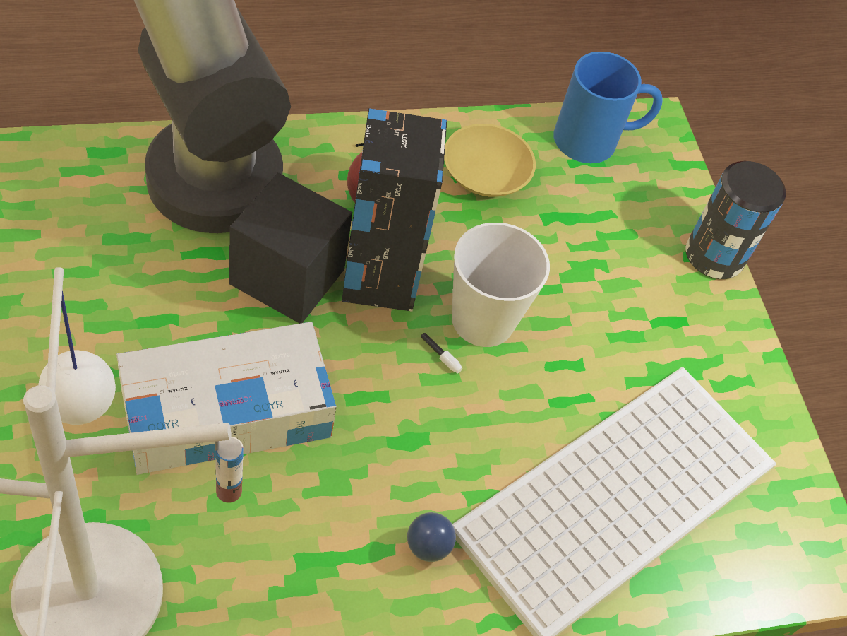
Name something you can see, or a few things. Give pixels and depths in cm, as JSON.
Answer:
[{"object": "mug", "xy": [598, 116], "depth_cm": 128.1}, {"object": "battery", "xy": [229, 470], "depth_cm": 80.3}]

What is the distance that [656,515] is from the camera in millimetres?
1088

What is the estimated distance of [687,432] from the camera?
114.0 cm

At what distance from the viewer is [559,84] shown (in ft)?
8.81

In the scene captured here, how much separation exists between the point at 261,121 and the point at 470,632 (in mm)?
500

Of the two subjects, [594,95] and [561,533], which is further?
[594,95]

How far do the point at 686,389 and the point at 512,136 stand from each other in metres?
0.35

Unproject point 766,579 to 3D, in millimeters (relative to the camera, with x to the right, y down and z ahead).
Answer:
(312, 237, 1084)

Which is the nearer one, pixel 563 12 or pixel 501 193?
pixel 501 193

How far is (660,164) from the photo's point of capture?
135.6cm

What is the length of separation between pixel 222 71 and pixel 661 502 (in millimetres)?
556

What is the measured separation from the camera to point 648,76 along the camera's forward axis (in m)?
2.74

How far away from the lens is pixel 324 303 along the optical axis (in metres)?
1.19

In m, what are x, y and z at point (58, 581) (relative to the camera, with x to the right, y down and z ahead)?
(-0.299, 0.216, 0.979)

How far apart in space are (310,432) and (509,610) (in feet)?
0.78

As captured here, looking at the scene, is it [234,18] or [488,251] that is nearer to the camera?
[234,18]

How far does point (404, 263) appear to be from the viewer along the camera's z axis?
3.710ft

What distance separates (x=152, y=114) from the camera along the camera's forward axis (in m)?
2.47
